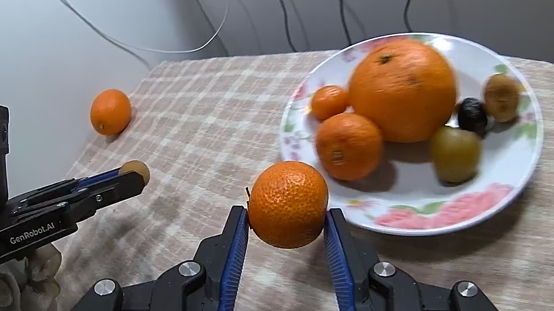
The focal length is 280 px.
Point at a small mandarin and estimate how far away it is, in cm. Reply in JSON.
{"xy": [288, 204], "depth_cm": 10.3}
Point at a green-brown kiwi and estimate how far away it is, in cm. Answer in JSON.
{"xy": [456, 155], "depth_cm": 13.4}
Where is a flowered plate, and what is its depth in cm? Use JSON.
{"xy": [443, 217], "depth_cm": 11.8}
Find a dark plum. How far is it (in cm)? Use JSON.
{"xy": [473, 114], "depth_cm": 15.1}
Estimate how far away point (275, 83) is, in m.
0.295
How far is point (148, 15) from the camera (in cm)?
46.1
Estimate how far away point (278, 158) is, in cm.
22.3
